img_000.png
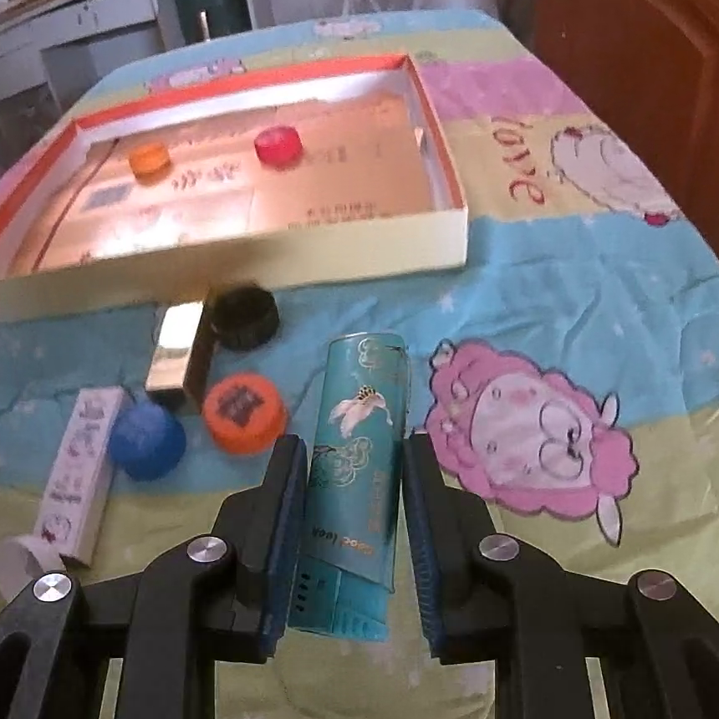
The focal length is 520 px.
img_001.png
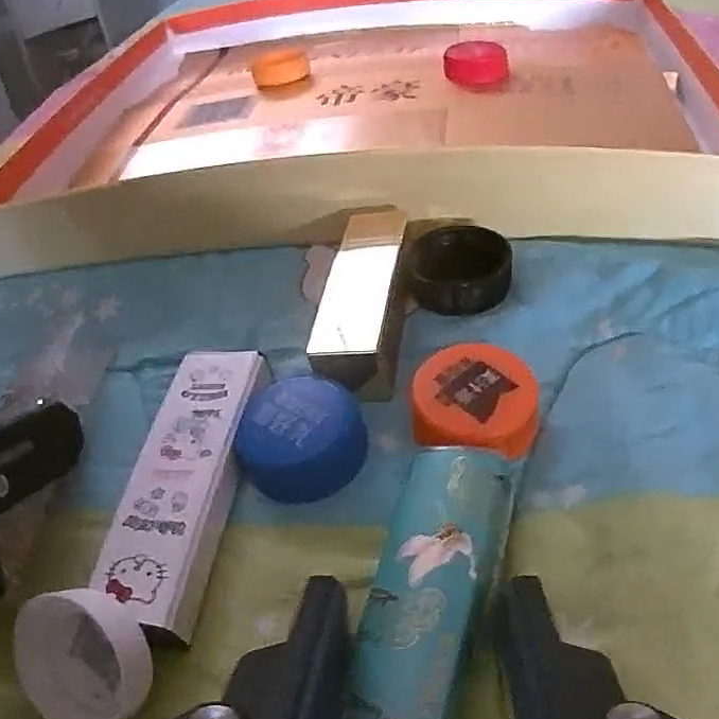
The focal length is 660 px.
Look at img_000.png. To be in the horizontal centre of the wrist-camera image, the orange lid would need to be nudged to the right.
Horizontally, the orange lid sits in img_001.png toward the right.
